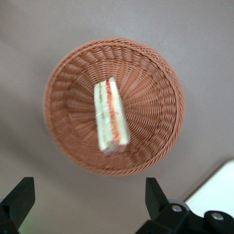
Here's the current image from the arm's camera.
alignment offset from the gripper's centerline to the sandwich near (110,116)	right by 0.02 m; up by 0.03 m
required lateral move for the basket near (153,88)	right
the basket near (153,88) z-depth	0.41 m
